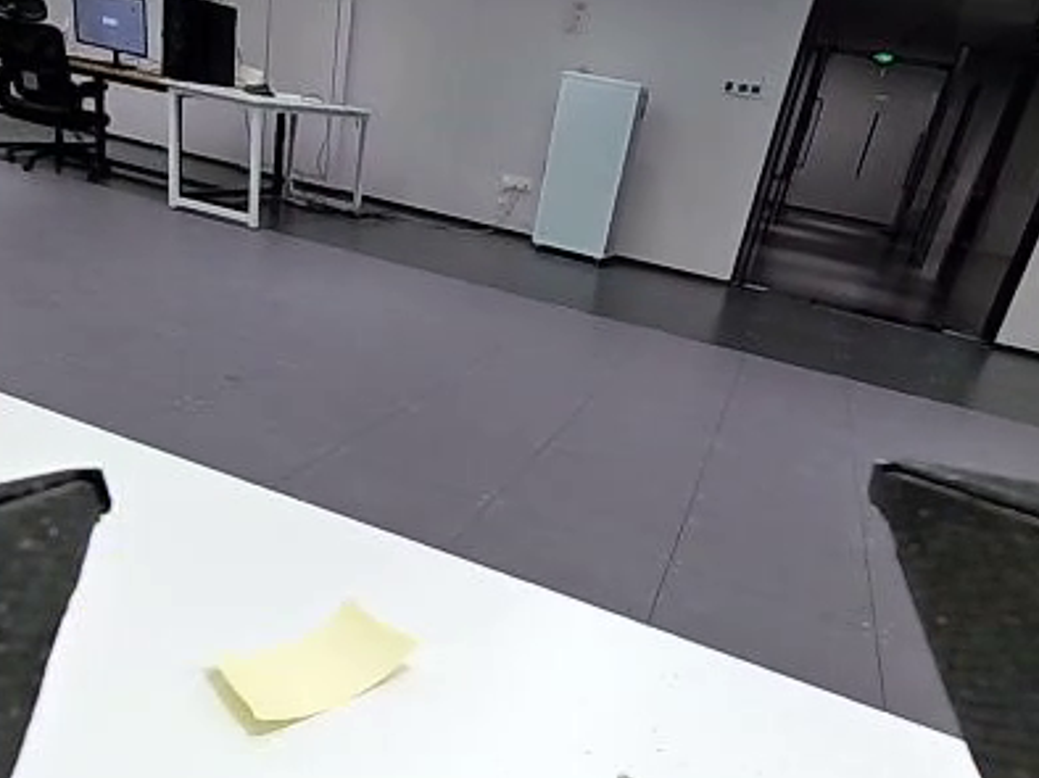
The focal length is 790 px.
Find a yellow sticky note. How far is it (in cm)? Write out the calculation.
Pixel: (315, 663)
Opposite edges: (241, 701), (397, 628)
Size in the image = √((397 - 241)² + (701 - 628)²) = 172 px
Real size ≈ 9.0 cm
Depth = focal length × real size / size in the image = 790 × 9.0 / 172 = 41.3 cm
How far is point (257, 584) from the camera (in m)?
0.464
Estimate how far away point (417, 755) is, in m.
0.368
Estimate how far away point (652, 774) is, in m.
0.382
